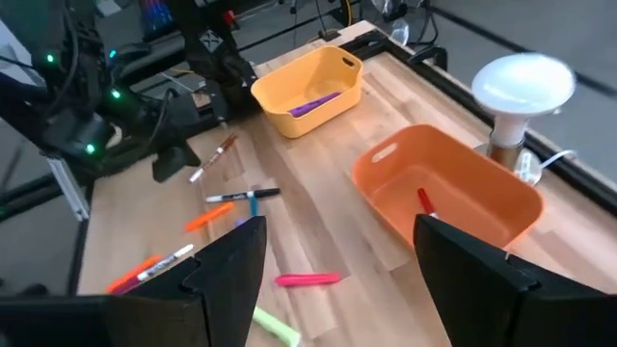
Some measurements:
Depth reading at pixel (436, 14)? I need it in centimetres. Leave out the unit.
247.8
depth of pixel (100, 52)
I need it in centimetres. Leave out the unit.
41.4
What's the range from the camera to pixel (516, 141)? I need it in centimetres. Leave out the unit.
38.5
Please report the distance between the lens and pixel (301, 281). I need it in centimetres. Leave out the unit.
41.3
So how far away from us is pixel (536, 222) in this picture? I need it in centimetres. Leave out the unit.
31.7
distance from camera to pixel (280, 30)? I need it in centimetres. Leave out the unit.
297.4
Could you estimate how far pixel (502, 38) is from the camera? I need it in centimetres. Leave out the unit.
207.1
